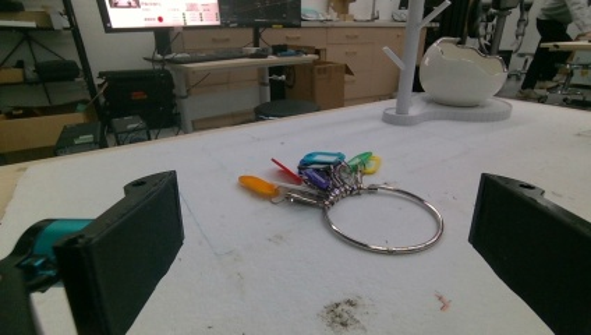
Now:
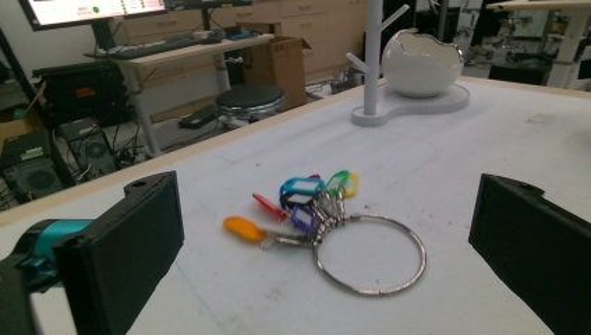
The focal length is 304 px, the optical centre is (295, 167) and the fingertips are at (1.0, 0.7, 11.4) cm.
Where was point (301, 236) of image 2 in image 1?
[313, 194]
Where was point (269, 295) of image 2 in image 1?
[271, 239]
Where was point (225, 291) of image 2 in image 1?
[228, 230]
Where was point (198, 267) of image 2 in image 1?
[207, 210]
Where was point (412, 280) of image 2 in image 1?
[425, 243]
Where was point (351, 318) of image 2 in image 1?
[353, 268]
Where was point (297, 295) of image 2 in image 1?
[300, 242]
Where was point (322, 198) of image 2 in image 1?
[341, 169]
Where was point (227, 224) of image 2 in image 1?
[242, 180]
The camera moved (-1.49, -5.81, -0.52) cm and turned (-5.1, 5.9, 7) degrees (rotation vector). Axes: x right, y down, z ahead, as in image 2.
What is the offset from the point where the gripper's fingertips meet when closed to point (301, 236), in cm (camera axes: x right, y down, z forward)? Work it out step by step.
Same point in image 1: (313, 194)
Lens distortion: small
Corrected for the turn = (313, 194) rotated by (5.1, -5.9, -7) degrees = (283, 166)
Parallax in y = 166 − 236 = -70 px
Pixels from centre = 166 − 167 = -1 px
Depth = (focal length × move down − pixels from centre × move ahead) / parallax = (304 × (-5.81) − (-1) × (-0.52)) / (-70) = (-1766.24 − 0.52) / (-70) = -1766.76 / (-70) = 25.2 cm
Right of the camera = (x − centre x) × depth / focal length = (301 − 295) × 25.2 / 304 = 0.5 cm
Down from the camera = (y − centre y) × depth / focal length = (236 − 167) × 25.2 / 304 = 5.7 cm
From the fingertips = (right, down, depth) − fingertips = (0.5, 5.7, 25.2) − (1.0, 0.7, 11.4) = (-0.5, 5.0, 13.8) cm
Would closing now pinch that exact spot? no
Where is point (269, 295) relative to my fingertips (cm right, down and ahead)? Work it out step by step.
Same point in image 1: (271, 239)
Lens distortion: small
Corrected for the turn = (271, 239) rotated by (5.1, -5.9, -7) degrees = (247, 216)
Parallax in y = 216 − 295 = -79 px
Pixels from centre = 216 − 167 = 49 px
Depth = (focal length × move down − pixels from centre × move ahead) / parallax = (304 × (-5.81) − 49 × (-0.52)) / (-79) = (-1766.24 − (-25.48)) / (-79) = -1740.76 / (-79) = 22.0 cm
Right of the camera = (x − centre x) × depth / focal length = (269 − 295) × 22.0 / 304 = -1.9 cm
Down from the camera = (y − centre y) × depth / focal length = (295 − 167) × 22.0 / 304 = 9.3 cm
From the fingertips = (right, down, depth) − fingertips = (-1.9, 9.3, 22.0) − (1.0, 0.7, 11.4) = (-2.9, 8.6, 10.6) cm
Would closing now pinch that exact spot? no
